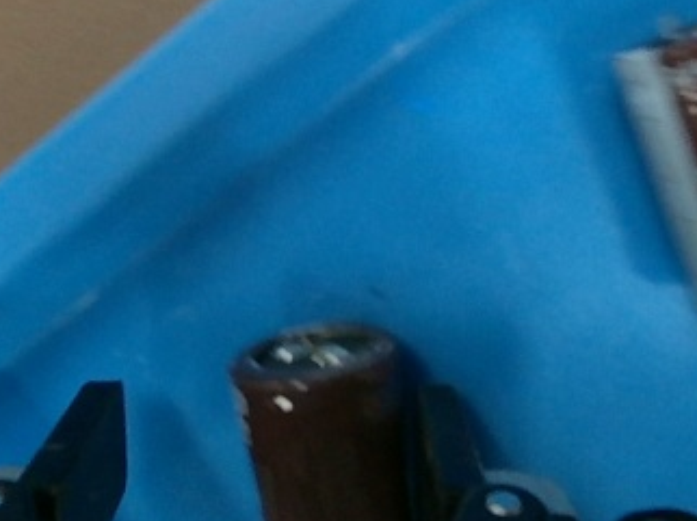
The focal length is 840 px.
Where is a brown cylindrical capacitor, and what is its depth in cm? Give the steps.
Location: (319, 388)
Edge pixels: (260, 495), (408, 480)
Size in pixels = √((408 − 260)² + (495 − 480)²) = 149 px
Actual size ≈ 2.5 cm
Depth = focal length × actual size / size in pixels = 840 × 2.5 / 149 = 14.1 cm
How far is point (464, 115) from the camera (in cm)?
15.1
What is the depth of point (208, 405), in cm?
16.4
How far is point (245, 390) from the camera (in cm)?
13.7
